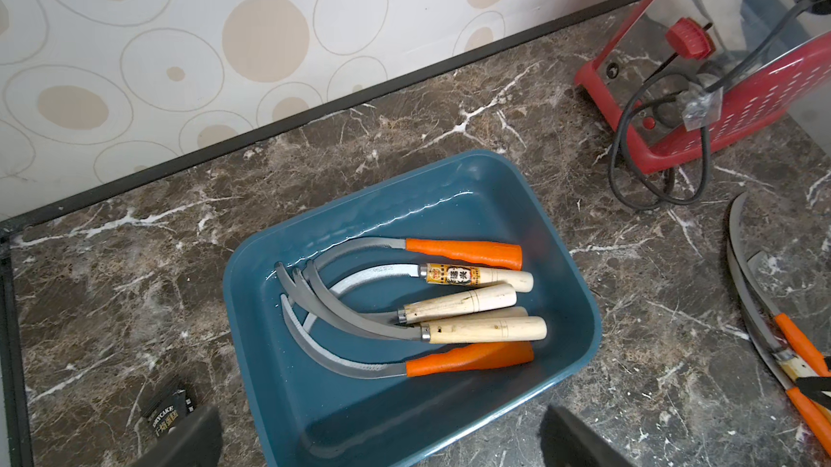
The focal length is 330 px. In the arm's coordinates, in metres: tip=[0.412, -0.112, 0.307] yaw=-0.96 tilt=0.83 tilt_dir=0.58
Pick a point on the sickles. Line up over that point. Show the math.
Sickles: pixel (423, 310)
Going straight down, the gripper lands at: (375, 383)
Gap right in the picture ≈ 0.055 m
Gap up in the picture ≈ 0.071 m
Picture right, in the arm's axes = (cos(yaw), sin(yaw)) = (cos(-0.96), sin(-0.96)) = (0.574, -0.819)
Picture up, in the arm's axes = (-sin(yaw), cos(yaw)) = (0.819, 0.574)
Move = gap right × picture right + gap up × picture up = 0.055 × (0.574, -0.819) + 0.071 × (0.819, 0.574) = (0.090, -0.004) m
New position = tip + move = (0.412, -0.112) + (0.090, -0.004) = (0.502, -0.116) m
Length of the move = √(0.090² + (-0.004)²) = 0.090 m
Lined up before the move (within 0.02 m)? 0.090 ≥ 0.02, so no
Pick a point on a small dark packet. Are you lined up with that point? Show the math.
Small dark packet: pixel (167, 411)
Going straight down, the gripper lands at: (375, 383)
Gap right in the picture ≈ -0.216 m
Gap up in the picture ≈ -0.024 m
Picture right, in the arm's axes = (cos(yaw), sin(yaw)) = (cos(-0.96), sin(-0.96)) = (0.574, -0.819)
Picture up, in the arm's axes = (-sin(yaw), cos(yaw)) = (0.819, 0.574)
Move = gap right × picture right + gap up × picture up = -0.216 × (0.574, -0.819) + (-0.024) × (0.819, 0.574) = (-0.144, 0.163) m
New position = tip + move = (0.412, -0.112) + (-0.144, 0.163) = (0.268, 0.051) m
Length of the move = √((-0.144)² + 0.163²) = 0.217 m
Lined up (within 0.02 m)? 0.217 ≥ 0.02, so no
